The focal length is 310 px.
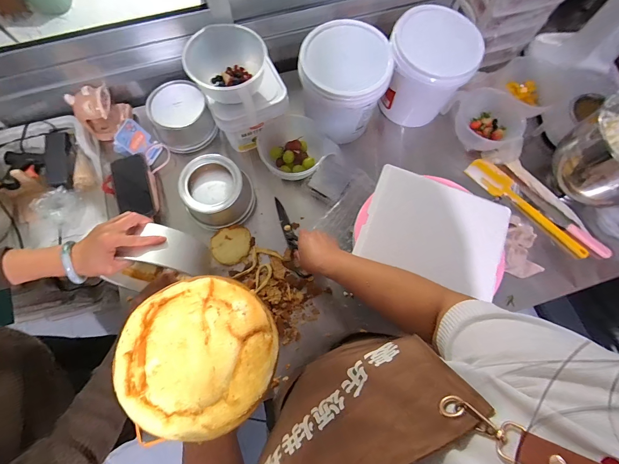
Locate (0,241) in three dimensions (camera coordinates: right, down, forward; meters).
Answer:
(-0.694, 0.021, 0.698)

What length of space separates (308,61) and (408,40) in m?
0.405

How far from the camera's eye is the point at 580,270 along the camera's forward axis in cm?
73.7

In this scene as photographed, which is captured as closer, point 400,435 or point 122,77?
point 400,435

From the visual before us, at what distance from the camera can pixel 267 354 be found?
395 millimetres

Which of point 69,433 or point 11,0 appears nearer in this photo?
point 69,433

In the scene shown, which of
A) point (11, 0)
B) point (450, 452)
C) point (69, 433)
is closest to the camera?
point (450, 452)

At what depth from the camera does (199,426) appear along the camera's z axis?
350mm

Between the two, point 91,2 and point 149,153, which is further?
point 91,2

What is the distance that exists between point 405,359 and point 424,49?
32.89 inches

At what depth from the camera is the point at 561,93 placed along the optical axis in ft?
2.766

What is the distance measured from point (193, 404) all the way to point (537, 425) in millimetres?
334

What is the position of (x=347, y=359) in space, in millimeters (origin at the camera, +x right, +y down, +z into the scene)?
(46, 154, 377)

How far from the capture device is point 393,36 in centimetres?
67.8

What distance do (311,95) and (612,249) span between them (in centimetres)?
80.7

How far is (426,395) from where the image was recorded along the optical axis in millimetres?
279

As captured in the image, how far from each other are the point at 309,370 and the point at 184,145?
0.637 metres

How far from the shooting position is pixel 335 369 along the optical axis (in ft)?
1.235

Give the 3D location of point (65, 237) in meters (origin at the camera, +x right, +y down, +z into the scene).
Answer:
(-0.566, 0.013, 0.722)

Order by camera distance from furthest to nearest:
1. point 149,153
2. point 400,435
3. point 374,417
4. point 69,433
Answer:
point 149,153
point 69,433
point 374,417
point 400,435

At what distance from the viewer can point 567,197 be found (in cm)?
72.8

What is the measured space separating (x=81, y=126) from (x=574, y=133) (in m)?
1.149

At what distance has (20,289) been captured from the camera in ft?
2.868
